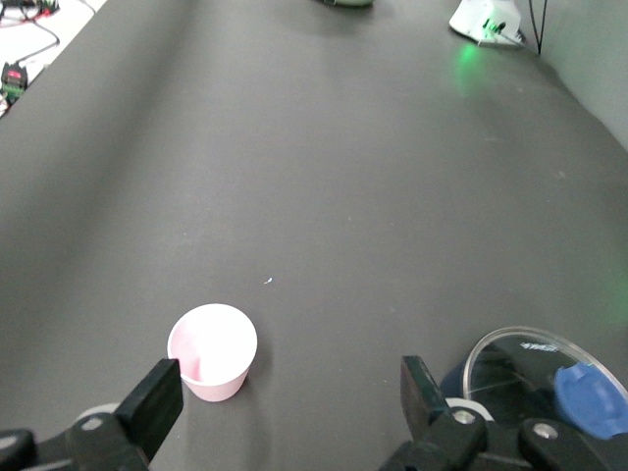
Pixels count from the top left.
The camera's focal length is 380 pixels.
- Is the pink cup near (211,351) less than 10cm away from the gripper tips or not?
A) No
B) Yes
- A
